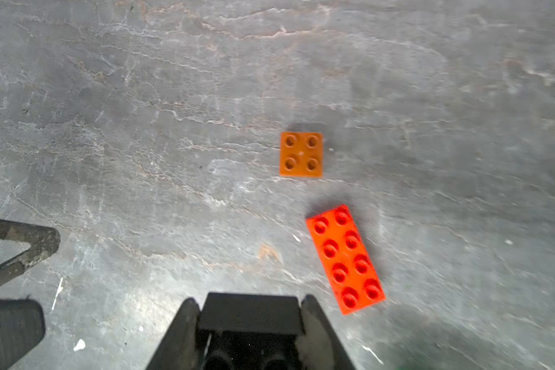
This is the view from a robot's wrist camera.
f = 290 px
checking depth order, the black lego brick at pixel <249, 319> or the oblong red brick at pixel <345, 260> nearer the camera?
the black lego brick
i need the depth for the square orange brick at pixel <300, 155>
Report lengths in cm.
21.6 centimeters
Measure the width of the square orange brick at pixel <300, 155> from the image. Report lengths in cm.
3.2 centimeters
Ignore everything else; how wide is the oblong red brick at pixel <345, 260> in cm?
3.2 centimeters
